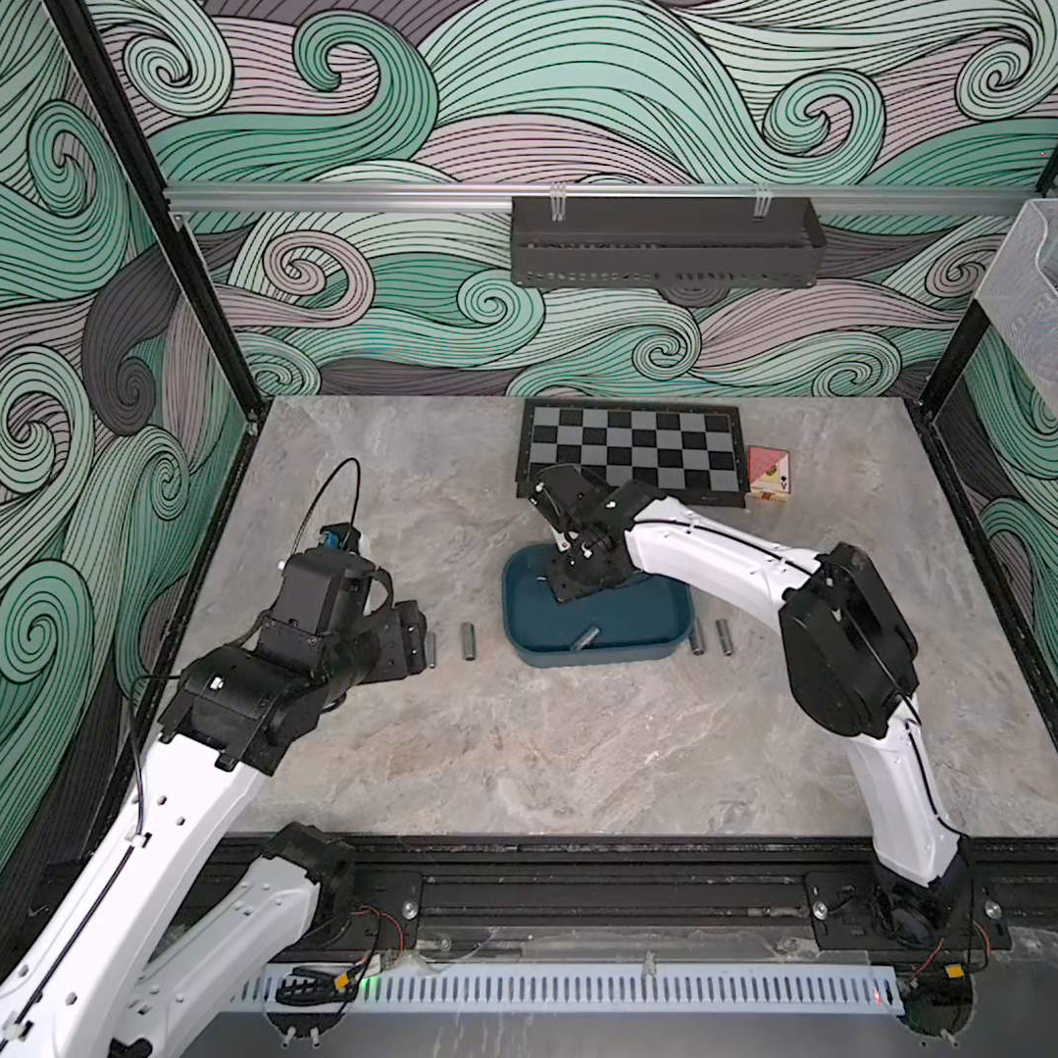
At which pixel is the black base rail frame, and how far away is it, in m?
(1055, 894), 0.770 m
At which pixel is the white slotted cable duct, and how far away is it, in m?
(763, 985), 0.712 m
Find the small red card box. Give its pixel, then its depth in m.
(769, 469), 1.119 m
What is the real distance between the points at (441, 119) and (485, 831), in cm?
86.6
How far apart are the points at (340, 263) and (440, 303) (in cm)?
15.9
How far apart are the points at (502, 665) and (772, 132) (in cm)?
77.4
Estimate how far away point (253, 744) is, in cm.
46.2
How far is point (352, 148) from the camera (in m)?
0.939
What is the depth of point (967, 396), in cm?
117.3
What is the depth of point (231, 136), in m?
0.925
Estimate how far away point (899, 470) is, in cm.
114.7
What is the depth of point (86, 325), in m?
0.848
